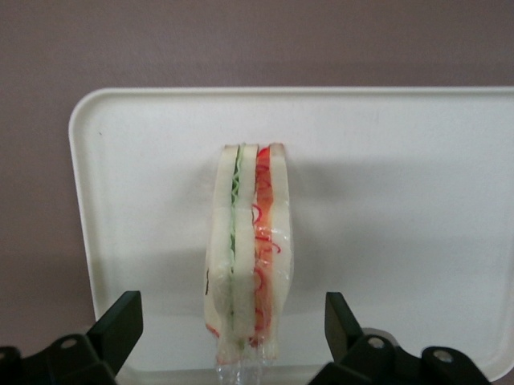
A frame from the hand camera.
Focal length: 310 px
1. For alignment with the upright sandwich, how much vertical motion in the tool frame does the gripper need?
Up 0.6 inches.
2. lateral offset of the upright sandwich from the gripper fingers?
Right 0.3 inches.
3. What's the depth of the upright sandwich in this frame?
7.0 inches.
